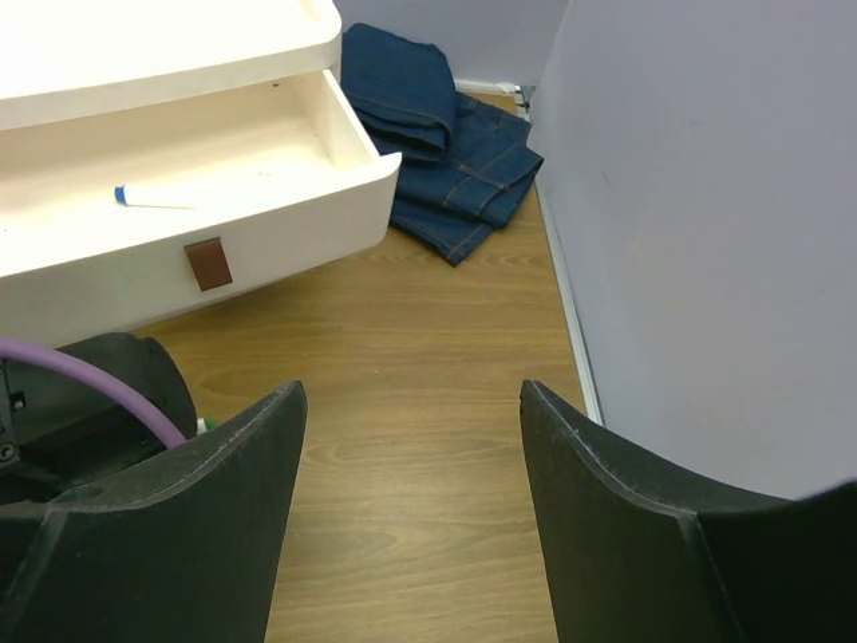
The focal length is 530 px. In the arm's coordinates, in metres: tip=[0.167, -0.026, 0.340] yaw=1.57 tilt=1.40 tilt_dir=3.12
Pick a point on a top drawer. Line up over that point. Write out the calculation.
Top drawer: at (90, 56)
Going straight down, the gripper lands at: (360, 549)
Gap right in the image ≈ -0.189 m
Gap up in the image ≈ 0.242 m
Image right, in the arm's axes = (cos(yaw), sin(yaw)) = (cos(1.57), sin(1.57)) = (0.001, 1.000)
Image up, in the arm's axes = (-sin(yaw), cos(yaw)) = (-1.000, 0.001)
Move = gap right · image right + gap up · image up = -0.189 · (0.001, 1.000) + 0.242 · (-1.000, 0.001) = (-0.242, -0.189) m
New position = tip + move = (0.167, -0.026) + (-0.242, -0.189) = (-0.075, -0.215) m
Length of the move = √((-0.242)² + (-0.189)²) = 0.307 m
Lined up before the move (within 0.02 m)? 0.307 ≥ 0.02, so no
